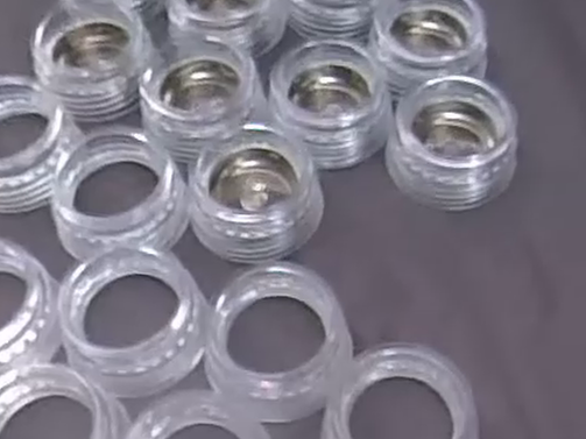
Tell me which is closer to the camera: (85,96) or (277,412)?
(277,412)

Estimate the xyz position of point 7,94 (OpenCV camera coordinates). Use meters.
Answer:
(-0.146, -0.064, 0.470)

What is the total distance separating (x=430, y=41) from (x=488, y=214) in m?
0.116

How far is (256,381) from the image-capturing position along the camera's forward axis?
1.265ft

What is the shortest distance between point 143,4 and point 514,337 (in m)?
0.278

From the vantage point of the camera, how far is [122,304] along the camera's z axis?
0.421 meters

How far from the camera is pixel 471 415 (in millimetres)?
374

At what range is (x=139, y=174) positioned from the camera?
46.9 cm

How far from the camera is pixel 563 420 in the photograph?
384 millimetres

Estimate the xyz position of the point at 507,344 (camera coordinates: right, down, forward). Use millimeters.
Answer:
(97, 56, 404)

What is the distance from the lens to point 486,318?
0.412 meters

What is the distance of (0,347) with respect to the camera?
393 millimetres

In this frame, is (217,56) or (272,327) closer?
(272,327)

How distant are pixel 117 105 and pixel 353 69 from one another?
0.412 ft

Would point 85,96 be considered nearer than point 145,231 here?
No

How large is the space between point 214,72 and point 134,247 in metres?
0.111

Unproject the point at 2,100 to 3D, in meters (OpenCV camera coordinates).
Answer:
(-0.148, -0.061, 0.469)

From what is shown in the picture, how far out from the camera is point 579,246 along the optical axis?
1.403 ft

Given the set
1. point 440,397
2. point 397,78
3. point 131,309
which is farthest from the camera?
point 397,78

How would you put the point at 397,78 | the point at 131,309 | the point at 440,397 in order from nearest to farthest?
the point at 440,397 → the point at 131,309 → the point at 397,78

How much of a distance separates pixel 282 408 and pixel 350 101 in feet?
0.567

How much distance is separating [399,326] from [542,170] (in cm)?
11.5

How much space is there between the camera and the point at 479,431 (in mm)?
383
